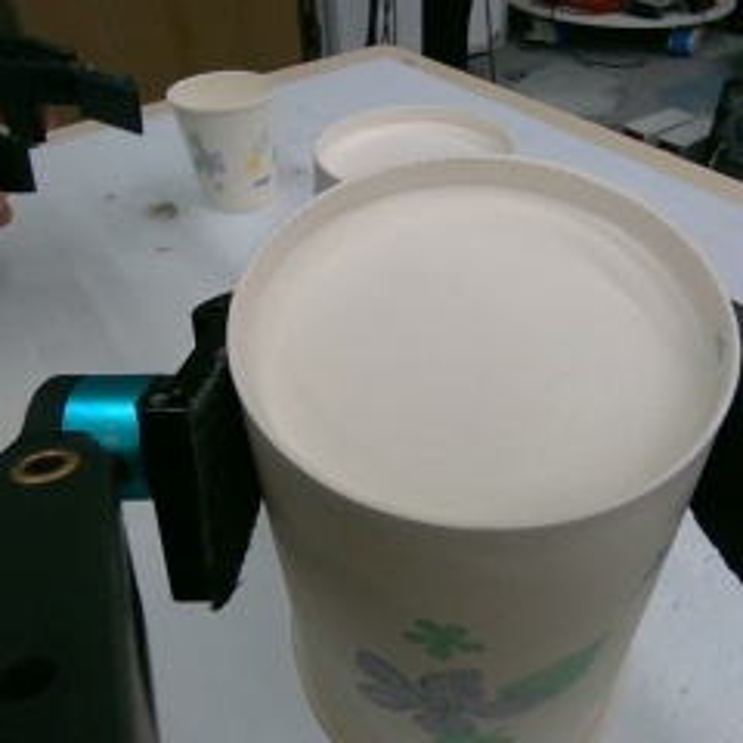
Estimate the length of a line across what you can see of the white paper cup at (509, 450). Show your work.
True size ≈ 5.2 cm
Edge pixels: (255, 450), (707, 450)
Size in pixels = 707 - 255 = 452 px
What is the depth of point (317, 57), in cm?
220.1
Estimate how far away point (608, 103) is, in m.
2.235
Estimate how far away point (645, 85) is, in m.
2.361
